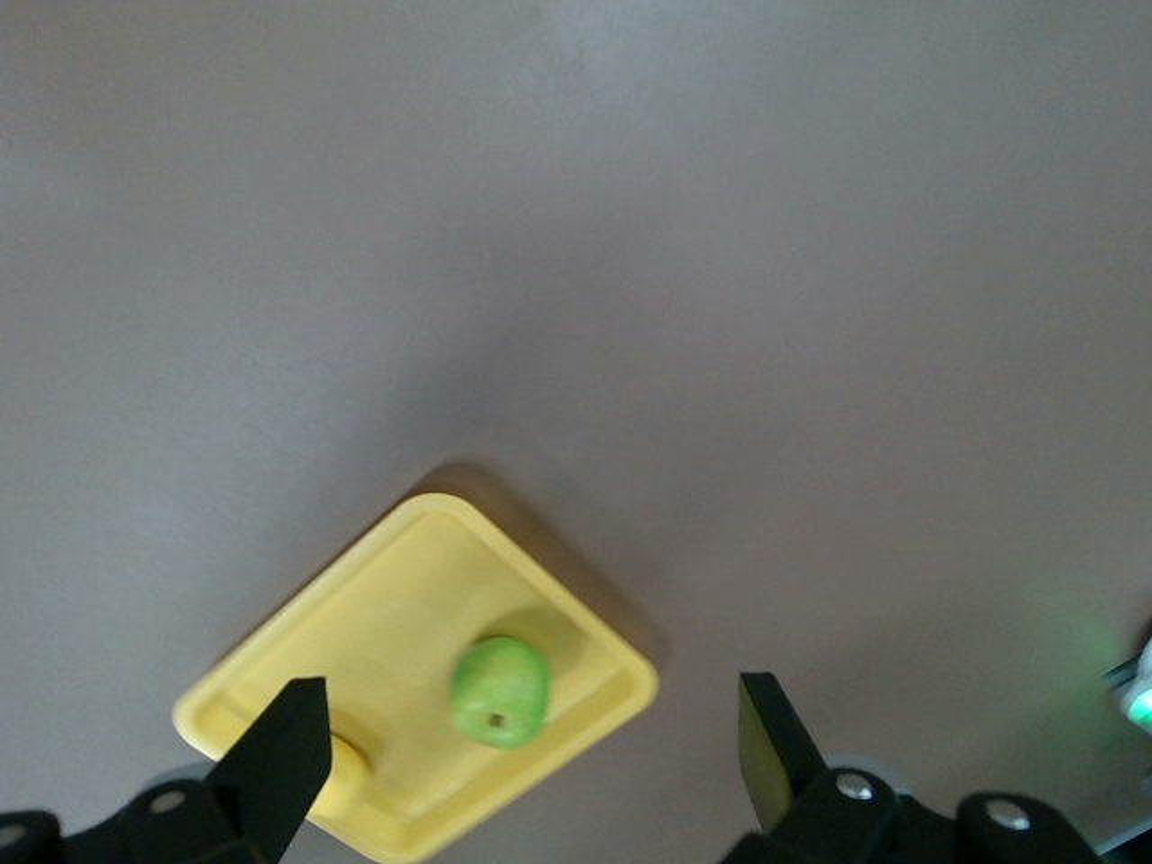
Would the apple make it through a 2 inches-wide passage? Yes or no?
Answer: no
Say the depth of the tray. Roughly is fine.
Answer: The tray sits about 22 inches away.
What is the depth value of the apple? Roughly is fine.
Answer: Somewhere near 21 inches.
